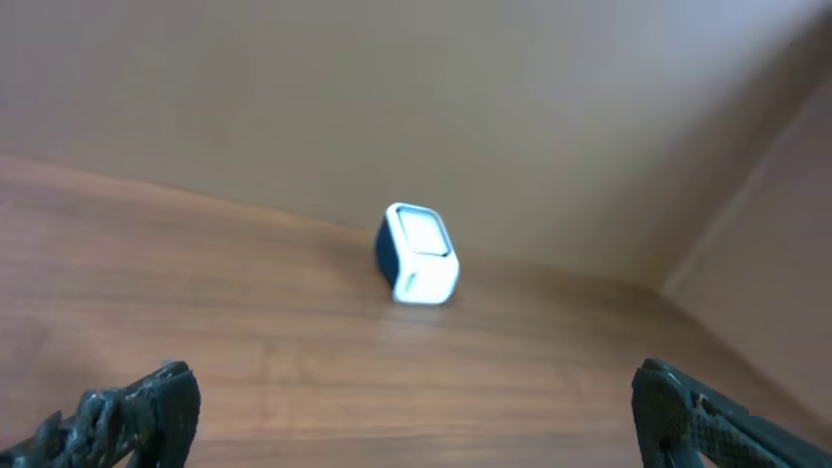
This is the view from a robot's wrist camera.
the white cube-shaped scanner camera range: 53 cm.
the white cube-shaped scanner aperture needed: 11 cm.
